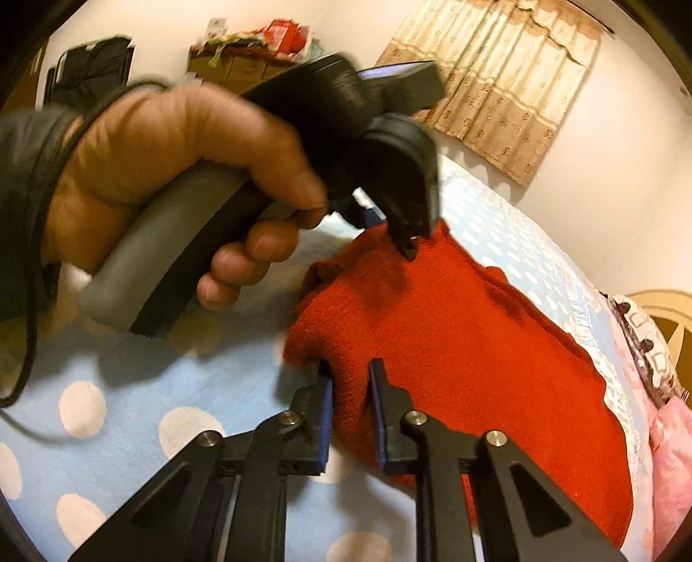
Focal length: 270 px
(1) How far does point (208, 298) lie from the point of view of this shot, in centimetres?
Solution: 10.1 centimetres
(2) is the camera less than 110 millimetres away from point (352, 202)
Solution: nope
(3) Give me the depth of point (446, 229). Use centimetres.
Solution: 28.1 centimetres
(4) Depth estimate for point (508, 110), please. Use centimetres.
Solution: 127.6 centimetres
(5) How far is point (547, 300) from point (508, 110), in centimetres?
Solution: 182.8 centimetres
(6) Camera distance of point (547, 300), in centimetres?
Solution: 33.0 centimetres
